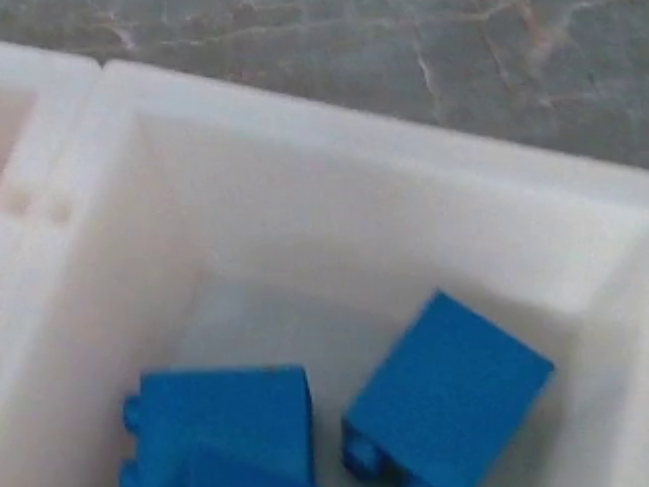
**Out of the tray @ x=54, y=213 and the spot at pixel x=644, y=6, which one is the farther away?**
the spot at pixel x=644, y=6

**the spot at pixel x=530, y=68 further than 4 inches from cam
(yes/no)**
yes

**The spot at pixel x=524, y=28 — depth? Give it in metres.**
0.260 metres

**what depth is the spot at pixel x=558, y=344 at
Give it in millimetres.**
182 millimetres

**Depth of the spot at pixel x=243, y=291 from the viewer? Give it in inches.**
8.4 inches

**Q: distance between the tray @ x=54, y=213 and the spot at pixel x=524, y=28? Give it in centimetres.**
17.4 centimetres

